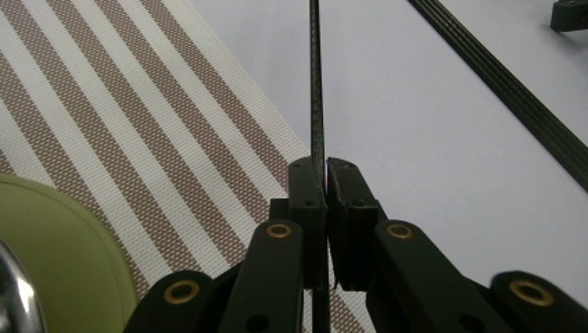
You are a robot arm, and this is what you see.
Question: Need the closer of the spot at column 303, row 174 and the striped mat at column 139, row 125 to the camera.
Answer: spot at column 303, row 174

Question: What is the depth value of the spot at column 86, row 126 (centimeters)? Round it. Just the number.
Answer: 16

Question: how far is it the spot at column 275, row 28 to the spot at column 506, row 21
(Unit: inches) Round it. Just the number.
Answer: 7

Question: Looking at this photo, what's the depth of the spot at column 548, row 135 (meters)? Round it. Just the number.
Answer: 0.20

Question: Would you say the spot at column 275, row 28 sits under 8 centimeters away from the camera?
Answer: No.

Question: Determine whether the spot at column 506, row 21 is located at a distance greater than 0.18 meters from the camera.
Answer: Yes.

